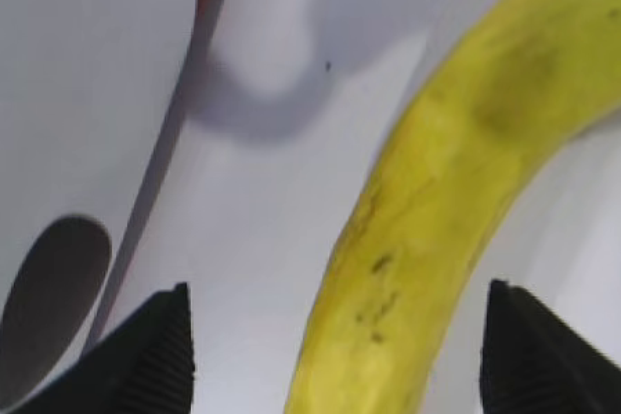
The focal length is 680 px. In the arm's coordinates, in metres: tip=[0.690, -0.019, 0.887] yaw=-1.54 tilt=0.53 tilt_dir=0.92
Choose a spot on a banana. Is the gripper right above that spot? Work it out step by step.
Banana: at (448, 230)
Spot straight below the gripper: (385, 295)
Offset right in the image ~ 0.012 m
Offset up in the image ~ 0.015 m
Image right, in the arm's axes = (cos(yaw), sin(yaw)) = (cos(-1.54), sin(-1.54)) = (0.031, -1.000)
Image up, in the arm's axes = (-sin(yaw), cos(yaw)) = (1.000, 0.031)
Move = offset right * image right + offset up * image up = 0.012 * (0.031, -1.000) + 0.015 * (1.000, 0.031) = (0.015, -0.012) m
Goal = tip + move = (0.690, -0.019) + (0.015, -0.012) = (0.705, -0.031) m
Distance to move = sqrt(0.015**2 + (-0.012)**2) = 0.019 m
Lined up (within 0.02 m)? 0.019 < 0.02, so yes
